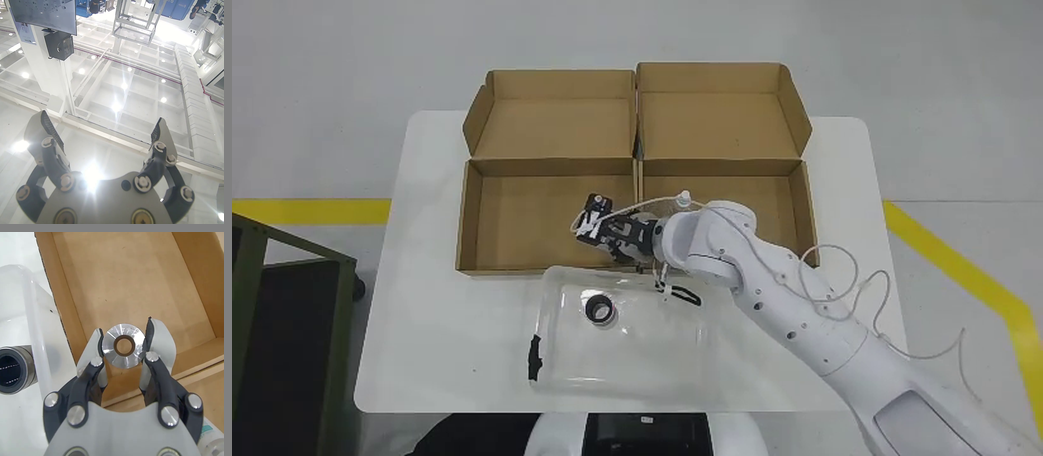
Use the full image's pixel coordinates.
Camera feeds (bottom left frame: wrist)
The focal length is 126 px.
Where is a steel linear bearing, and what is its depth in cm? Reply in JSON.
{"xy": [10, 369], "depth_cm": 13.8}
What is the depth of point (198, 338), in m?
0.201
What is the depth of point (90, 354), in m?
0.098
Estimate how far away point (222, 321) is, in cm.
17.9
